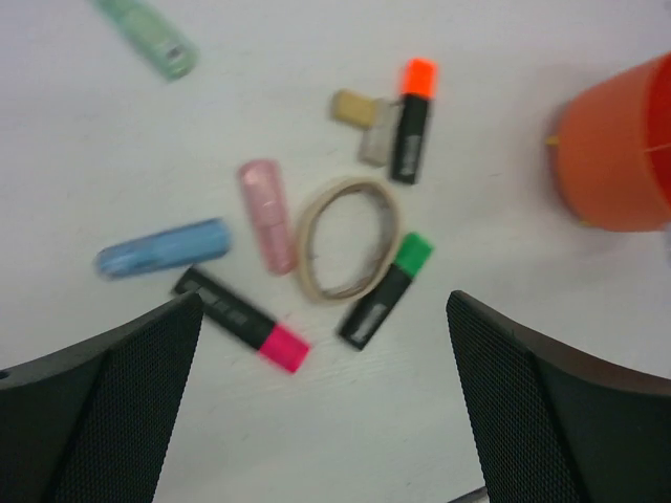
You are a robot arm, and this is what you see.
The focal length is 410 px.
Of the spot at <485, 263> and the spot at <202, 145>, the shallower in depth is the spot at <202, 145>.
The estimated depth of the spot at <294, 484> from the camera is 30 centimetres.
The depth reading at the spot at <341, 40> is 33 centimetres.
